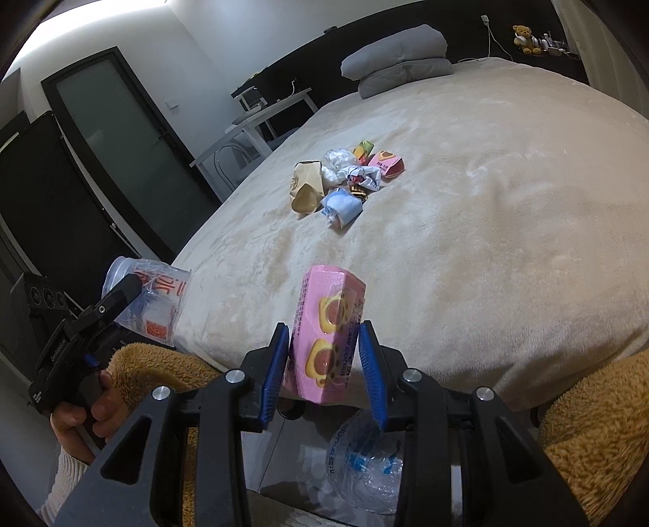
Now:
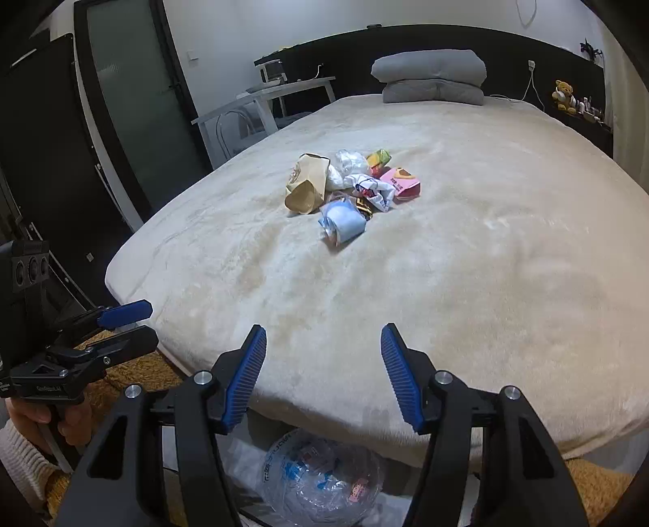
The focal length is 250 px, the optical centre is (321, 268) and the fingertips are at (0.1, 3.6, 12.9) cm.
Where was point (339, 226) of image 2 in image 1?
[339, 211]
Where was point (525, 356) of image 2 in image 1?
[527, 270]
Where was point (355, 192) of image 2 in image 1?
[349, 182]
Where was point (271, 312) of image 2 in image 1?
[299, 297]
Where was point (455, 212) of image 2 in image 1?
[438, 173]
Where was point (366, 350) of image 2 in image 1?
[383, 303]
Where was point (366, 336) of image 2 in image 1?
[381, 292]
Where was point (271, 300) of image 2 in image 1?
[298, 287]
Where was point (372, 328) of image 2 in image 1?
[385, 283]
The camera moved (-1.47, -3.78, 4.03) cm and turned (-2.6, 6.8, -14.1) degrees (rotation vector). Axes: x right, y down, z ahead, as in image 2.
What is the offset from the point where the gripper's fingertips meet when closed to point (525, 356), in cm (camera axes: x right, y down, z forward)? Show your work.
Same point in image 1: (527, 270)
Lens distortion: too large to triangulate
Estimated depth ≈ 14.7 cm
Right of the camera ≈ 17.2 cm
Down from the camera ≈ 7.4 cm
Offset = (right, down, depth) - fingertips = (17.2, 7.4, 14.7) - (0.1, 3.6, 12.9) = (17.1, 3.8, 1.8) cm
If I closed now, would that point be between the fingertips? no
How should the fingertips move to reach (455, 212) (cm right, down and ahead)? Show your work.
Same point in image 1: (438, 173)
Lens distortion: too large to triangulate
Estimated depth ≈ 28.2 cm
Right of the camera ≈ 17.3 cm
Down from the camera ≈ -7.3 cm
Offset = (right, down, depth) - fingertips = (17.3, -7.3, 28.2) - (0.1, 3.6, 12.9) = (17.2, -10.9, 15.3) cm
If I closed now, would that point be between the fingertips? no
